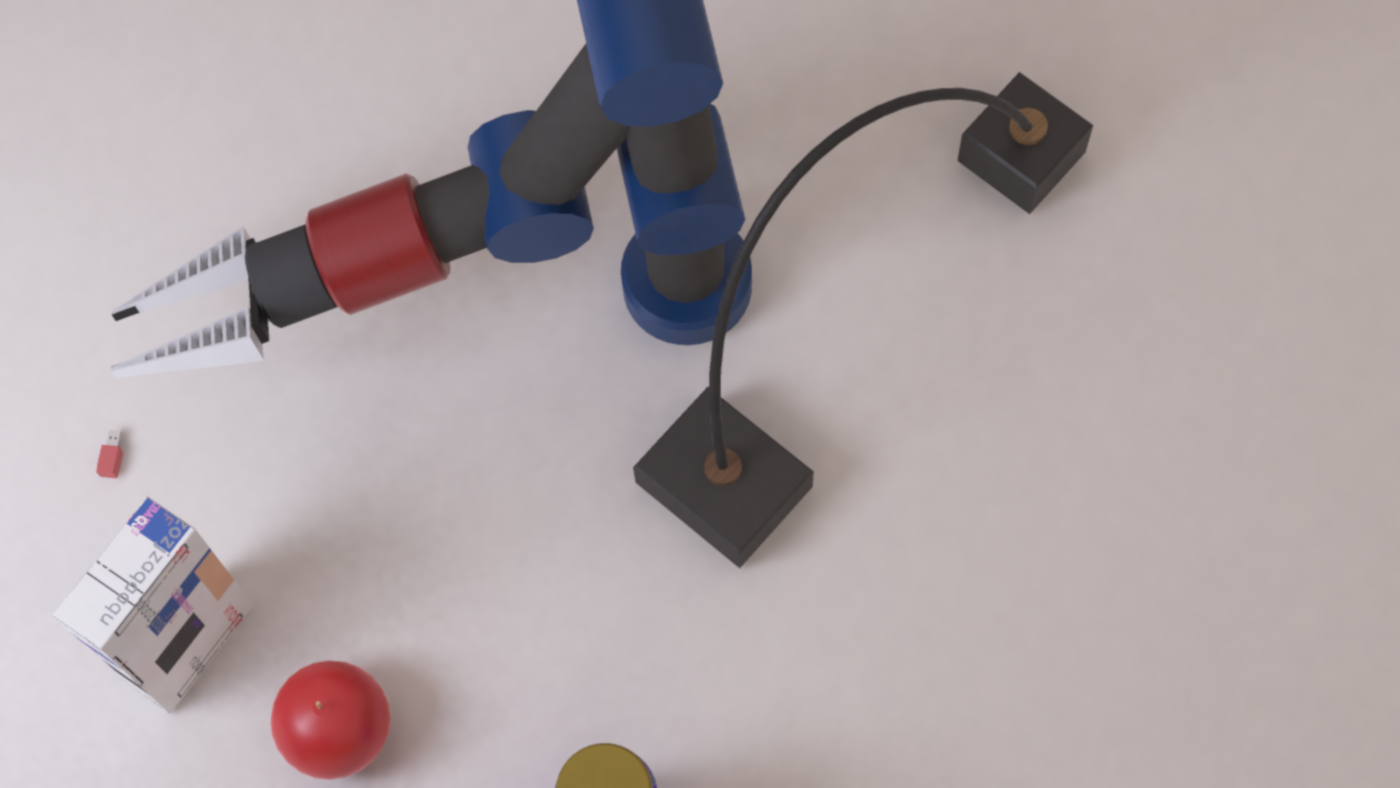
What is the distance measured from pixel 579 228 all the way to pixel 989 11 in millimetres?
407

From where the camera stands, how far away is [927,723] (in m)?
1.511

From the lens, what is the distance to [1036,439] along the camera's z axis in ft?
5.184

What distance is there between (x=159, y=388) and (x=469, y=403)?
220 millimetres

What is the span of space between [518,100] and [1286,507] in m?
0.622

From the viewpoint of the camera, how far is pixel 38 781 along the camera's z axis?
59.53 inches

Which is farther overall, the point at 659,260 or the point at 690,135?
the point at 659,260

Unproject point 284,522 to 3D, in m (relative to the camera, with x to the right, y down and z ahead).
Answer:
(-0.286, 0.088, 1.572)

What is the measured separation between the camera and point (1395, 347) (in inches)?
62.89

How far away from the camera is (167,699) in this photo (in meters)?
1.506

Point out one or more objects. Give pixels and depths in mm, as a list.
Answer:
- box (155, 605): 1402 mm

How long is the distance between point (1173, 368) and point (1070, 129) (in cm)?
18.3

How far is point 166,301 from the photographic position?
153.6cm

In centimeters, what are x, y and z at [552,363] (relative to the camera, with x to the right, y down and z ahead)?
(-10.4, -2.1, 160.9)

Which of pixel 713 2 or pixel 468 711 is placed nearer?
pixel 468 711

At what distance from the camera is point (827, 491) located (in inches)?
61.82

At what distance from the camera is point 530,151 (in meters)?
1.414
